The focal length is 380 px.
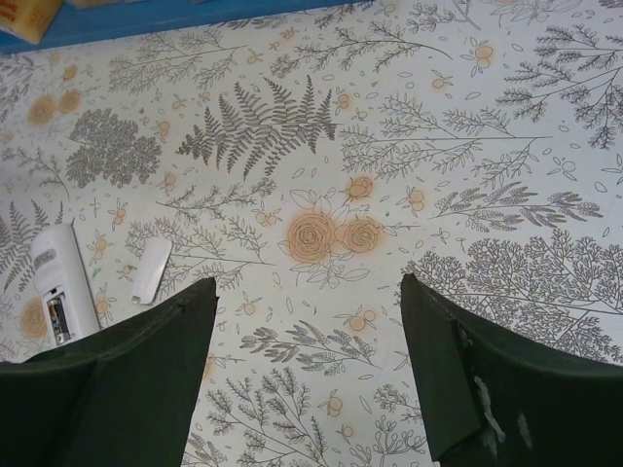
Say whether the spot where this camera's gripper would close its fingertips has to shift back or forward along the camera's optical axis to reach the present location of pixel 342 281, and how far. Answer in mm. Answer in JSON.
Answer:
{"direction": "forward", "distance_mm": 147}

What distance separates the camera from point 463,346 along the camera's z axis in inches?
3.51

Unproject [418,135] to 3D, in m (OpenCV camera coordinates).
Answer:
(0.084, -0.081, 0.303)

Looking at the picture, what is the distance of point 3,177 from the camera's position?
0.431 m

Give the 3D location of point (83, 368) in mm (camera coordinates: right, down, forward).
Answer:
(-39, 22, 65)

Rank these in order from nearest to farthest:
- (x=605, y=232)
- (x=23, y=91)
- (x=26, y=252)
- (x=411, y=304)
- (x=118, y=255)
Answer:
(x=411, y=304) < (x=605, y=232) < (x=118, y=255) < (x=26, y=252) < (x=23, y=91)

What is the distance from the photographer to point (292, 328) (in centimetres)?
29.9

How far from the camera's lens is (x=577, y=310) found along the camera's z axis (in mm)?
248

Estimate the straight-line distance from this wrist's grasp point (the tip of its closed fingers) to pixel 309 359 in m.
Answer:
0.159

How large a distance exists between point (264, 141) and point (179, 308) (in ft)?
0.839

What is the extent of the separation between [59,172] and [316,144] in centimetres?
28.7

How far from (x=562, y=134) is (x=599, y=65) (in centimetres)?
5.9

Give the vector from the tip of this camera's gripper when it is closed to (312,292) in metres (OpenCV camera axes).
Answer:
(0.002, 0.024, 0.151)

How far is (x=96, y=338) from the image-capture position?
0.089 meters

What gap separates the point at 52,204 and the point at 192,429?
0.909ft

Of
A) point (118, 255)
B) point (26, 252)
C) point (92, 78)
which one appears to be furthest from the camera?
point (92, 78)

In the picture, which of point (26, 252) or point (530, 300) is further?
point (26, 252)

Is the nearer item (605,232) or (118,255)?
(605,232)

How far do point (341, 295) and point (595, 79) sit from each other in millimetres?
244

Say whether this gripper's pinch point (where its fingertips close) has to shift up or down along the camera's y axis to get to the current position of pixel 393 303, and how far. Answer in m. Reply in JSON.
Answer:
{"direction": "down", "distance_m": 0.029}

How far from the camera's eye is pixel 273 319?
305 mm

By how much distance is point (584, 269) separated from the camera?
0.251m

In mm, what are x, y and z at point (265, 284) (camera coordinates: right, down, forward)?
(-38, 38, 313)

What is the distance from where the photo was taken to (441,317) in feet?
0.341

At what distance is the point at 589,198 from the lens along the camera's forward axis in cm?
25.9

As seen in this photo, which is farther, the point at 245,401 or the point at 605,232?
the point at 245,401

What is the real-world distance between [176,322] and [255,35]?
1.135 feet
